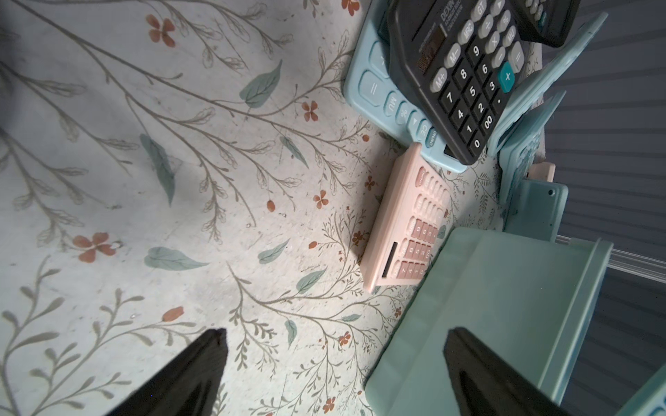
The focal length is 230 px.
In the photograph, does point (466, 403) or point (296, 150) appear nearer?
point (466, 403)

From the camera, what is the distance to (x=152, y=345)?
0.451ft

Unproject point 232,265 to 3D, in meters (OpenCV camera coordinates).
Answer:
(-0.067, 0.036, 0.156)

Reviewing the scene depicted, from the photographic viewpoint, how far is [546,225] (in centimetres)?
36.9

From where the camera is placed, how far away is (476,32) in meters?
0.180

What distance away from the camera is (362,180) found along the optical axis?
0.210 m

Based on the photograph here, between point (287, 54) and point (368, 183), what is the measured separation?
0.115 meters

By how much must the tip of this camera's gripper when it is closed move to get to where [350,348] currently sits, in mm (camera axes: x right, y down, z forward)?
(20, 91, 157)

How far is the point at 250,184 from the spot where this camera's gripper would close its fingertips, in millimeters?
101

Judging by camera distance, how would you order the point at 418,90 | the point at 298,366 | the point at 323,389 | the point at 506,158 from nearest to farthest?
the point at 418,90
the point at 298,366
the point at 323,389
the point at 506,158

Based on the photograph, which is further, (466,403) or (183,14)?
(183,14)

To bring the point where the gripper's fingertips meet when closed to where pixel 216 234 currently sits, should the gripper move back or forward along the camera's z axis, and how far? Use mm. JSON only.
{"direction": "forward", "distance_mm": 51}

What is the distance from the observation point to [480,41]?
181mm

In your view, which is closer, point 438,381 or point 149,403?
point 149,403

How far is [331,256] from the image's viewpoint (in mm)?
208

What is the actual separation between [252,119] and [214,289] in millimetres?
105

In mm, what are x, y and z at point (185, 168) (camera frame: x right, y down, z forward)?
(-81, -20, 129)

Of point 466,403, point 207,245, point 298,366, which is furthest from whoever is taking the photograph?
point 298,366

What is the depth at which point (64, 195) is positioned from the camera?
104 mm

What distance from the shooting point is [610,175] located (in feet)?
1.684

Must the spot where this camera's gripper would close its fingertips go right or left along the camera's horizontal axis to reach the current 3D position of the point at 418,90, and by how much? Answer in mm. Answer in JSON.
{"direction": "right", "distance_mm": 61}

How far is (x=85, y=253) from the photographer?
112 millimetres

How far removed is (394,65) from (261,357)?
22.7 cm

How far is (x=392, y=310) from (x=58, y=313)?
0.904 ft

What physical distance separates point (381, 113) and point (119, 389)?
0.236 meters

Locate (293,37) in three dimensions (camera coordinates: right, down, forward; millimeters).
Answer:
(-24, -101, 149)

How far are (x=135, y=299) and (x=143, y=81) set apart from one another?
10.6 centimetres
